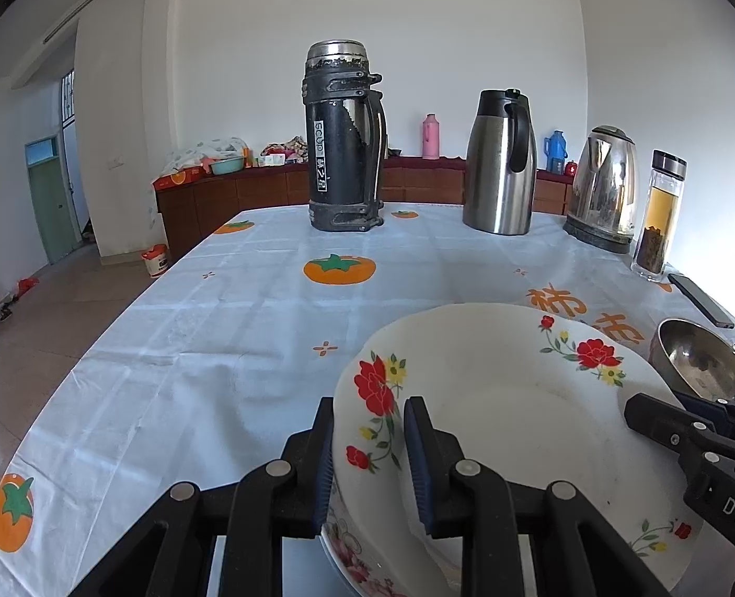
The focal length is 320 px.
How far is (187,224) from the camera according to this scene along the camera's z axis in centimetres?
227.3

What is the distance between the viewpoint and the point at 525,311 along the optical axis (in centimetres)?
16.8

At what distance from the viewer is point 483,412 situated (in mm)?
141

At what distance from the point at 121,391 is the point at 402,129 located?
251.8cm

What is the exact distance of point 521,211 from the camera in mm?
507

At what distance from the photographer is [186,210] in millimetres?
2205

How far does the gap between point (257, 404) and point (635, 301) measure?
0.455 metres

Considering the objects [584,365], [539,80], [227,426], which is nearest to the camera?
[584,365]

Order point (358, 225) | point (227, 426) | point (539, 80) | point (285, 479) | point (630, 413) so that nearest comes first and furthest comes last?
point (285, 479), point (630, 413), point (227, 426), point (358, 225), point (539, 80)

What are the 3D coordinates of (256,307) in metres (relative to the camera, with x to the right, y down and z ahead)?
(-0.115, 0.008, 0.322)

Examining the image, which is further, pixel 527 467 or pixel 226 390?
pixel 226 390

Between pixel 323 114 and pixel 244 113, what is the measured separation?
95.02 inches

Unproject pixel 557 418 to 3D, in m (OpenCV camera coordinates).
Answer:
(0.096, 0.059, 0.134)

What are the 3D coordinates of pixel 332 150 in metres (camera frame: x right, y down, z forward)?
(-0.055, -0.235, 0.468)

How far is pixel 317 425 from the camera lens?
9.5cm

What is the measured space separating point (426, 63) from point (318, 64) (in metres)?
2.196

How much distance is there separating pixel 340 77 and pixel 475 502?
522 millimetres

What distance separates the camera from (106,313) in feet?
6.419

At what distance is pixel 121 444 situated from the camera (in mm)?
160

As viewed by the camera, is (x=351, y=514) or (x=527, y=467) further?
(x=527, y=467)

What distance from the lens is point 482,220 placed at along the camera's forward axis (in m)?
0.528

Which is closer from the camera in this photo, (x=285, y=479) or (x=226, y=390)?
(x=285, y=479)

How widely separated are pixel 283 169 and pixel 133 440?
220.1cm
